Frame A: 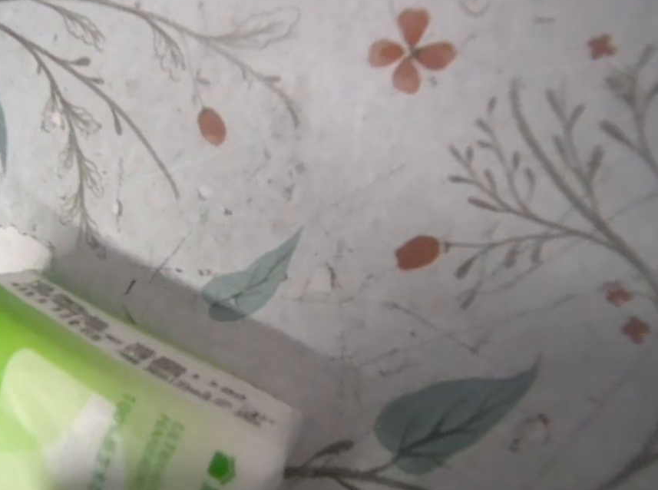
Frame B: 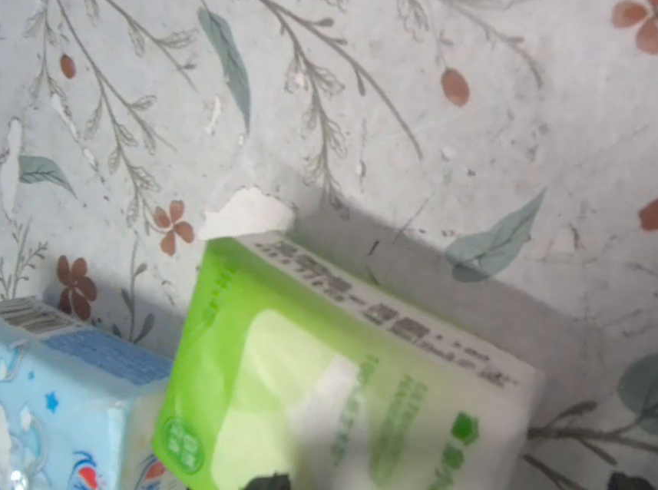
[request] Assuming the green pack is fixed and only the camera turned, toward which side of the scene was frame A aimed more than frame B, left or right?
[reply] right
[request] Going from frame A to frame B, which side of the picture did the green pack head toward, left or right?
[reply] right
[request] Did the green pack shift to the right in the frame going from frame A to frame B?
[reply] yes
